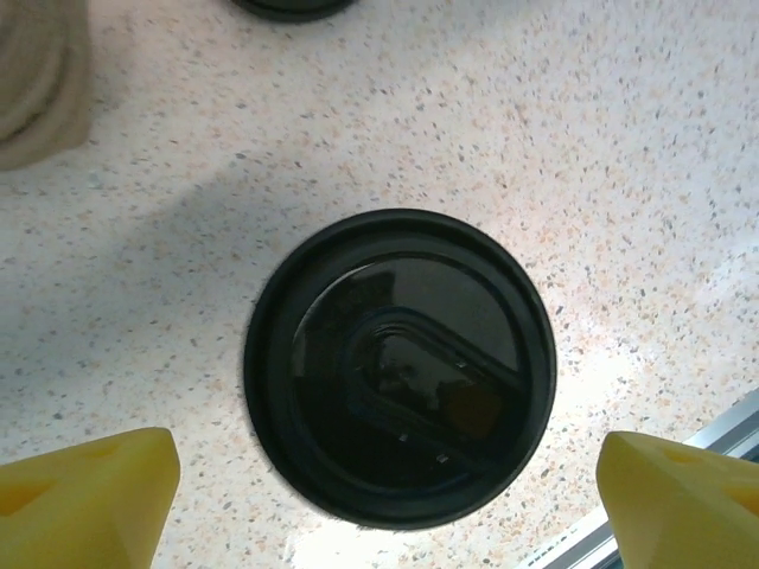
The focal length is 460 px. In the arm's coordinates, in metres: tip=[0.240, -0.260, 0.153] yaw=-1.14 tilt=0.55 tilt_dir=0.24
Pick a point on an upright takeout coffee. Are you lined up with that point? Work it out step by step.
Upright takeout coffee: at (401, 368)
Spot straight below the gripper: (375, 425)
Gap right in the image ≈ 0.007 m
Gap up in the image ≈ 0.015 m
Image right, in the arm's axes = (cos(yaw), sin(yaw)) = (cos(-1.14), sin(-1.14)) = (0.418, -0.909)
Image up, in the arm's axes = (-sin(yaw), cos(yaw)) = (0.909, 0.418)
Move = gap right × image right + gap up × image up = 0.007 × (0.418, -0.909) + 0.015 × (0.909, 0.418) = (0.017, 0.000) m
Target = tip + move = (0.240, -0.260) + (0.017, 0.000) = (0.257, -0.260) m
Length of the move = √(0.017² + 0.000²) = 0.017 m
Lined up (within 0.02 m)? 0.017 < 0.02, so yes
